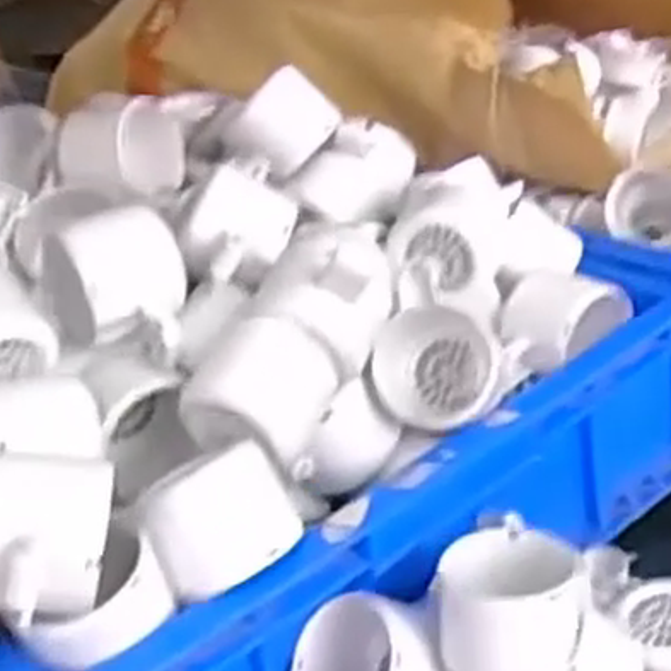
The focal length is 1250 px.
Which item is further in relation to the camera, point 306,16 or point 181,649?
point 306,16

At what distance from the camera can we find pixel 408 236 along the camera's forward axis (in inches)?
25.85

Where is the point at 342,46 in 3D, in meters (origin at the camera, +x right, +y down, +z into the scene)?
(0.005, -0.218, 0.943)

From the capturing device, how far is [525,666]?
510 millimetres

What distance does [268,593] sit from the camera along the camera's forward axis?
52.4 centimetres

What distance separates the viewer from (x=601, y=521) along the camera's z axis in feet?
2.23

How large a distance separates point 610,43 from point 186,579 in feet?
1.83

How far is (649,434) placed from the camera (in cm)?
69.5

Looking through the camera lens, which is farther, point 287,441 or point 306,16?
point 306,16

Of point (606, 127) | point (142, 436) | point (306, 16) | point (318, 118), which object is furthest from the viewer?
point (306, 16)

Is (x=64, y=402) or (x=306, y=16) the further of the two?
(x=306, y=16)

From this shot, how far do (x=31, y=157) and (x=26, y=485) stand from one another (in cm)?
31.0

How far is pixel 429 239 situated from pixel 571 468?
14.1 centimetres

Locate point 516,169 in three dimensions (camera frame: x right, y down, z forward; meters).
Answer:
(0.127, -0.117, 0.873)

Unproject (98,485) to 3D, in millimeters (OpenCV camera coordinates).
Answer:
(-89, 57, 484)

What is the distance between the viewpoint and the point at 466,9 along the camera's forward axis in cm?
93.9

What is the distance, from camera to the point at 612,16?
1083 millimetres

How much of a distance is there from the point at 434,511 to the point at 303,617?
76 mm

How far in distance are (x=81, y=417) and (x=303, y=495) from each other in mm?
112

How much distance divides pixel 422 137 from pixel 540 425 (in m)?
0.37

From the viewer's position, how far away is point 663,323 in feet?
2.19

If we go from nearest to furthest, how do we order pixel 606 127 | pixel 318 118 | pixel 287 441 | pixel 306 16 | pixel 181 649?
pixel 181 649 → pixel 287 441 → pixel 318 118 → pixel 606 127 → pixel 306 16

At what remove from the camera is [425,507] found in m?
0.56
